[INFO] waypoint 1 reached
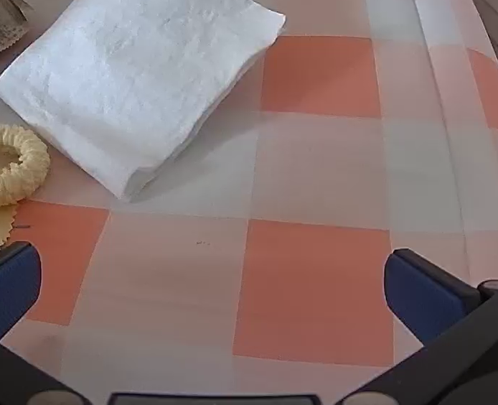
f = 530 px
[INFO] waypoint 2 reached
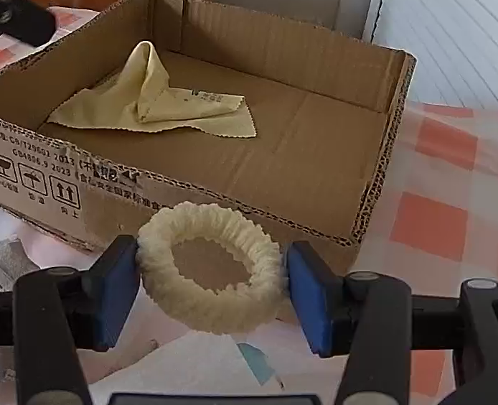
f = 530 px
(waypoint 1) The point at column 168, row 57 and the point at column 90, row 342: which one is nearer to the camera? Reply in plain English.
Looking at the point at column 168, row 57 and the point at column 90, row 342, the camera sits closer to the point at column 90, row 342.

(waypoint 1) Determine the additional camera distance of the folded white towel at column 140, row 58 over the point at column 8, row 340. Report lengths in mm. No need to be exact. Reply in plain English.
The folded white towel at column 140, row 58 is more remote from the camera than the point at column 8, row 340 by 55 mm.

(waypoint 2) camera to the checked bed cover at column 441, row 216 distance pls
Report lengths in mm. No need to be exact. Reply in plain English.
The checked bed cover at column 441, row 216 has a depth from the camera of 385 mm.

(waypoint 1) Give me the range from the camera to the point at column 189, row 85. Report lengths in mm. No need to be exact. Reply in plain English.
The distance between the lens and the point at column 189, row 85 is 222 mm.

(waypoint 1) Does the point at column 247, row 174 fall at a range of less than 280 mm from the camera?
Yes.

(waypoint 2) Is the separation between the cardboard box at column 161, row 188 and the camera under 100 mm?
No.

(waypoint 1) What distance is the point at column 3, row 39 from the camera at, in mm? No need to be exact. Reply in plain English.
Along the camera's viewing axis, the point at column 3, row 39 is 251 mm out.

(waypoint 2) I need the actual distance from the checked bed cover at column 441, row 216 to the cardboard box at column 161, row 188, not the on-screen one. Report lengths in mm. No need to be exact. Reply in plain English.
The distance of the checked bed cover at column 441, row 216 from the cardboard box at column 161, row 188 is about 224 mm.

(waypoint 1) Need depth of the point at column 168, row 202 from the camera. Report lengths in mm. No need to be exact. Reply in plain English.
The camera sees the point at column 168, row 202 at a depth of 211 mm.

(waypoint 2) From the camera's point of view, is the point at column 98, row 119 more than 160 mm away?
Yes.

